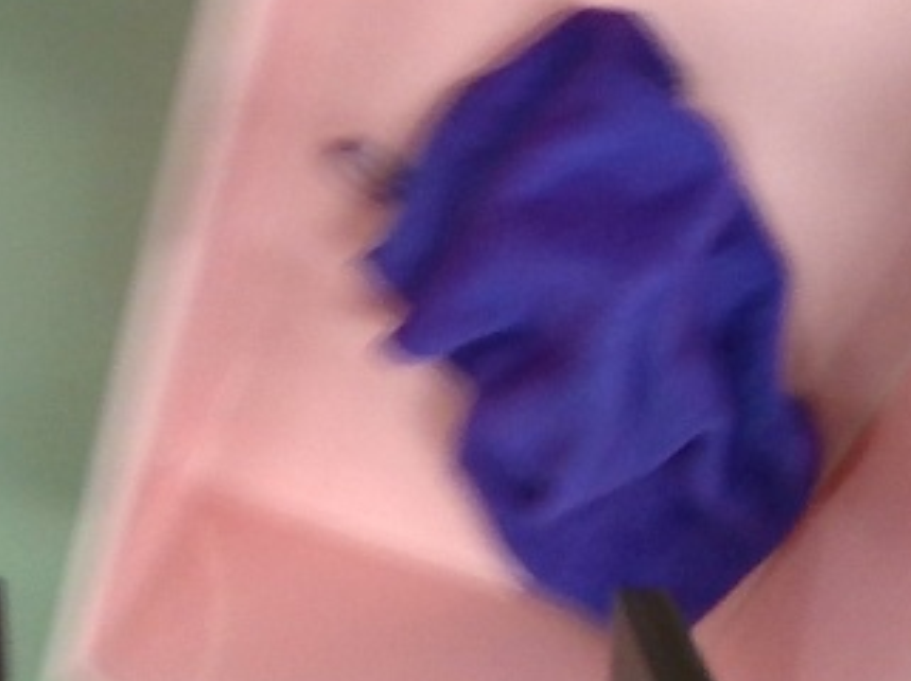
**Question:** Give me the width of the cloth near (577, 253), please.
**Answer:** roughly 0.109 meters

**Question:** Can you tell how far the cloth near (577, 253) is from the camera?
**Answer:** roughly 0.326 meters

